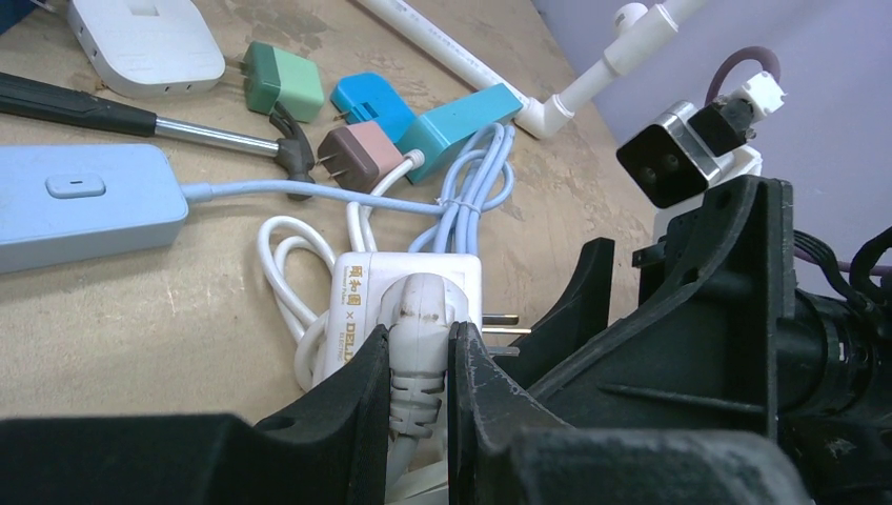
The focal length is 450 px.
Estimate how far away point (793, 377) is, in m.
0.176
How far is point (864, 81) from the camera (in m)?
0.536
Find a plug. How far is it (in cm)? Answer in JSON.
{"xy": [361, 157], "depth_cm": 29.4}
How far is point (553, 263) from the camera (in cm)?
42.7
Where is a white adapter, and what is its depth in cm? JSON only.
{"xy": [143, 37], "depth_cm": 24.2}
